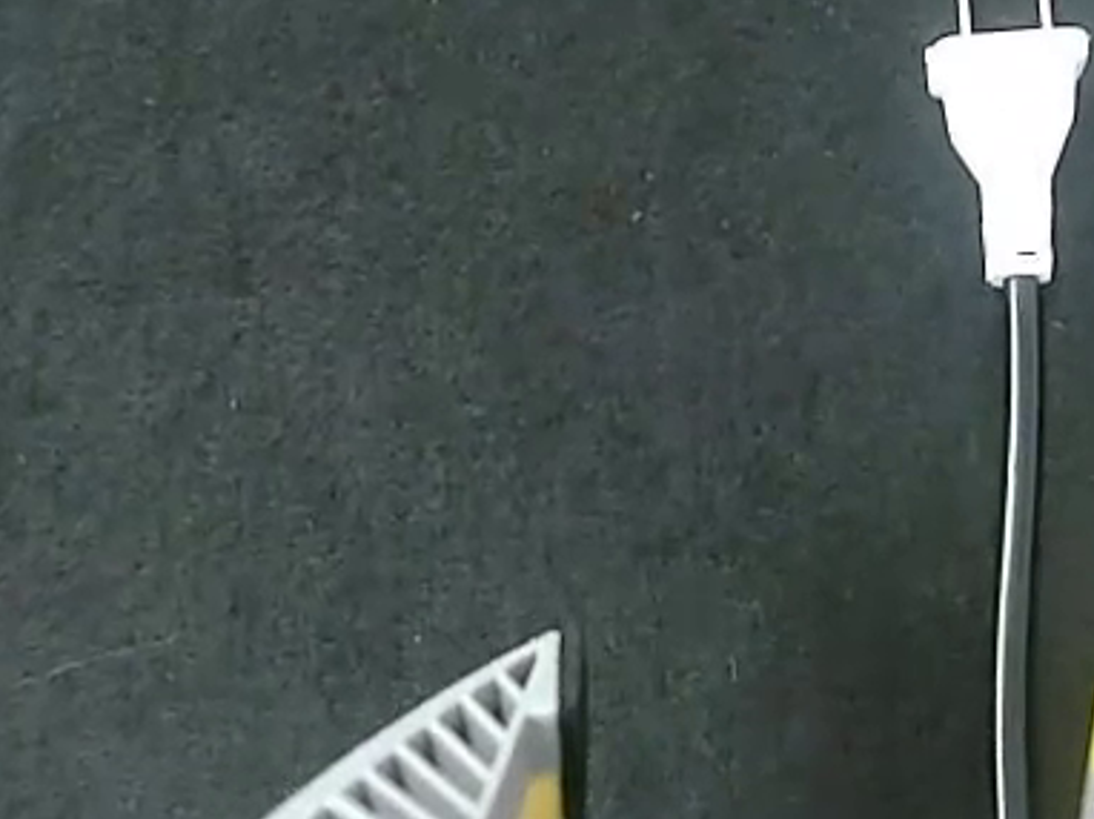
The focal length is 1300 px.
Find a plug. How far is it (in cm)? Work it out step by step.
Position in the image: (1006, 84)
Edges: (942, 109), (1069, 130)
Size in pixels = √((1069 - 942)² + (130 - 109)²) = 129 px
Physical size ≈ 1.9 cm
Depth = focal length · physical size / size in pixels = 1300 · 1.9 / 129 = 19.1 cm
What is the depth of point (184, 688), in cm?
19.1
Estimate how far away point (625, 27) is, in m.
0.22
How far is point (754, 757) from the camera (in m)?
0.18
